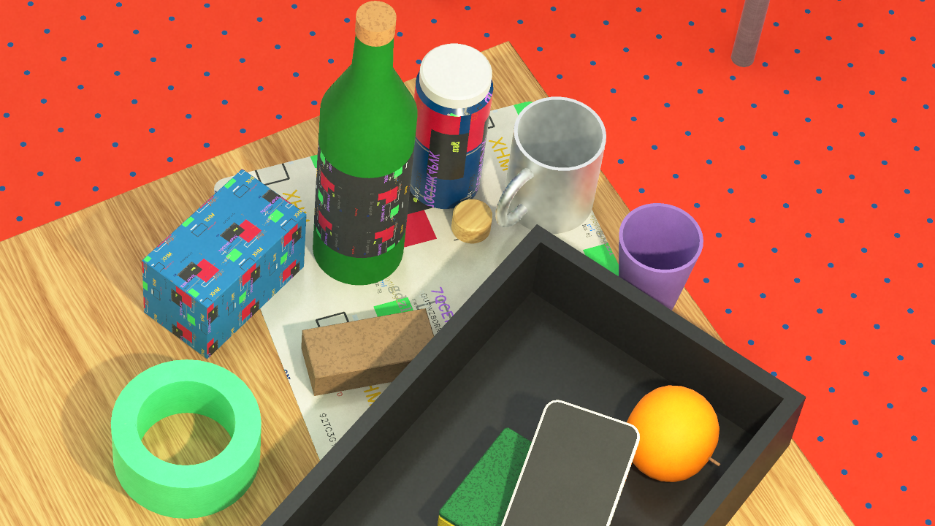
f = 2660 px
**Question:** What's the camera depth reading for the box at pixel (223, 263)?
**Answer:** Depth: 6.9 feet.

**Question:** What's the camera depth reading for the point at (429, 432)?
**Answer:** It's roughly 6.9 feet from the lens.

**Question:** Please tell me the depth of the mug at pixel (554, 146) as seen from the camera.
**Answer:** Looks like 7.4 feet.

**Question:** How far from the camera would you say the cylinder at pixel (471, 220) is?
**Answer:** Around 7.3 feet.

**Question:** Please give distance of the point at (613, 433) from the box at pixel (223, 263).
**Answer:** 1.1 feet or so.

